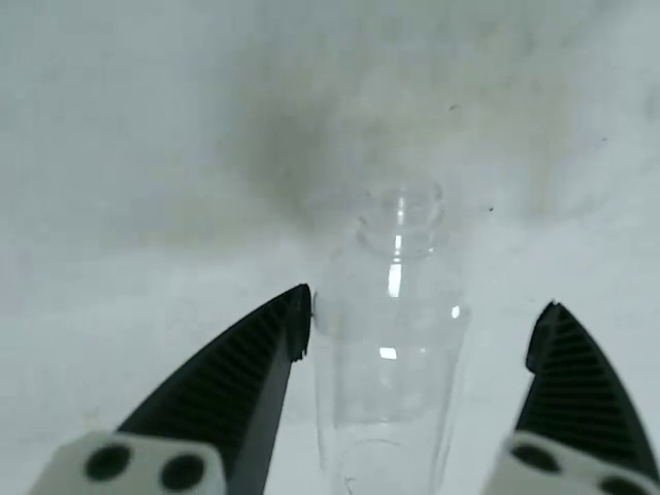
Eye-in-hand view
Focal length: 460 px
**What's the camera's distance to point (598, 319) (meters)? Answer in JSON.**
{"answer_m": 0.185}

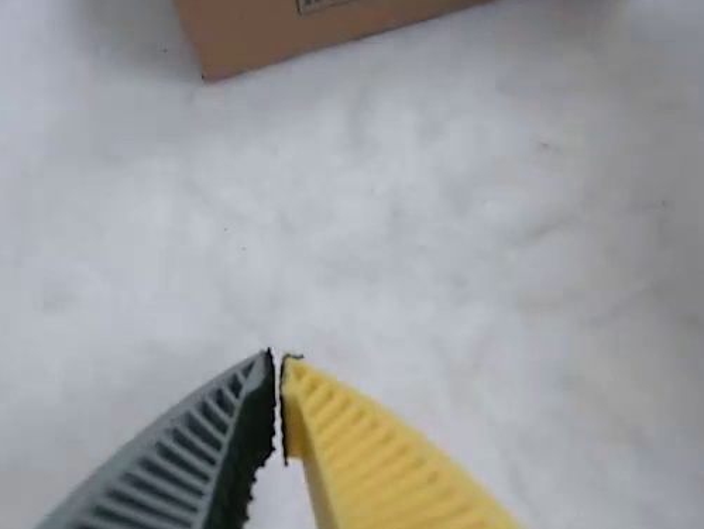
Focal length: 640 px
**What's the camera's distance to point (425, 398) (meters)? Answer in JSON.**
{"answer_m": 0.169}

